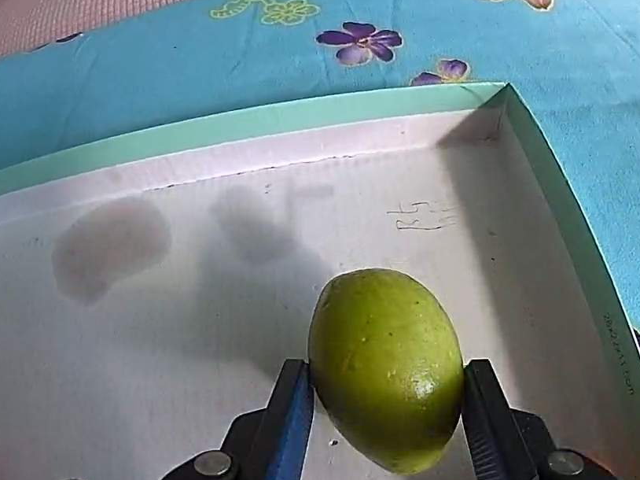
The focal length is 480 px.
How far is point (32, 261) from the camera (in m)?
0.174
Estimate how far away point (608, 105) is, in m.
0.216
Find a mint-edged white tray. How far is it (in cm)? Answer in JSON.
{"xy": [85, 313], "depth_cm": 16.1}
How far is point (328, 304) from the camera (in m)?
0.114
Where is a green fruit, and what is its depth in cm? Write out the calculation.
Location: (386, 363)
Edges: (311, 375), (462, 368)
Span in pixels = √((462 - 311)² + (375 - 368)²) = 151 px
Actual span ≈ 3.5 cm
Distance = focal length × actual span / span in pixels = 480 × 3.5 / 151 = 11.1 cm
